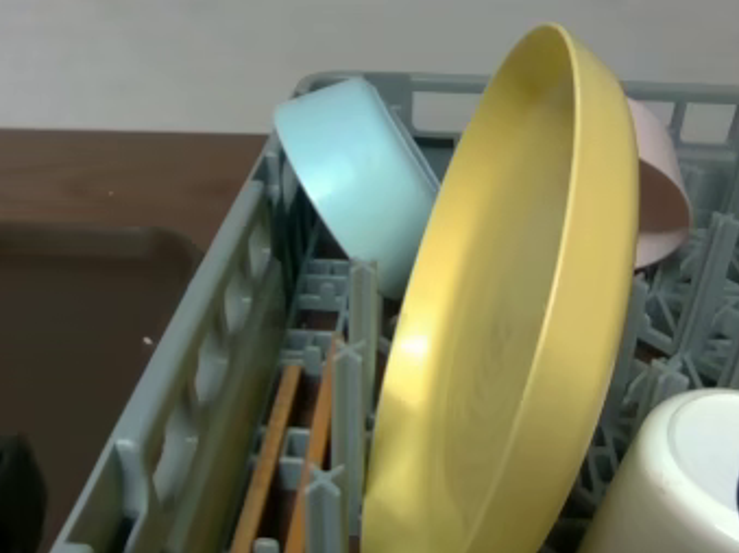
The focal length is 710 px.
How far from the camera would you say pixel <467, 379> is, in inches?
Its depth is about 10.5 in.
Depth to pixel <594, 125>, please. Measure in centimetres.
Pixel <594, 125> sits about 15.6 cm away.
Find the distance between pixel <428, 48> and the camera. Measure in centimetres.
I'd estimate 57.3 cm.
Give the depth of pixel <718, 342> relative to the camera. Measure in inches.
Roughly 14.2 in.
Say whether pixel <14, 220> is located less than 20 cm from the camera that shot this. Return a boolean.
False
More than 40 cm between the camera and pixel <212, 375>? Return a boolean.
False
